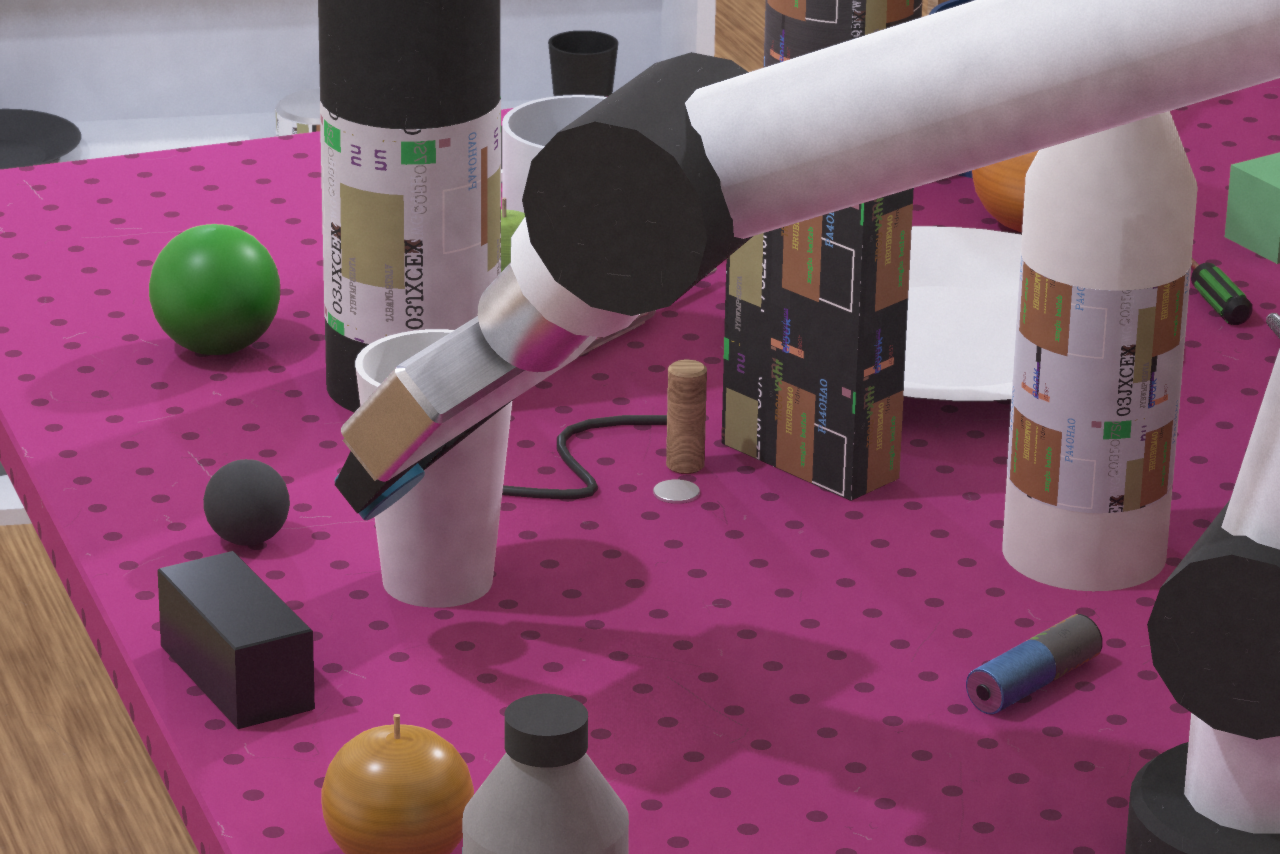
<question>Verify: the cylinder located at [686, 416] has smaller depth from the camera than the surface at [1204, 537]. True or false?</question>
<answer>false</answer>
<question>what depth is the ball located at [246, 502] at</question>
<answer>About 1.79 m from the camera.</answer>
<question>Could you estimate how much farther the surface at [736, 610] is from the camera than the surface at [1170, 610]?</question>
<answer>That's about 0.27 m.</answer>
<question>Camera-to-coin located at [676, 491] range?</question>
<answer>Around 1.86 m.</answer>
<question>Work out how far the surface at [465, 128] is from the camera's viewpoint.</question>
<answer>Its depth is about 1.87 m.</answer>
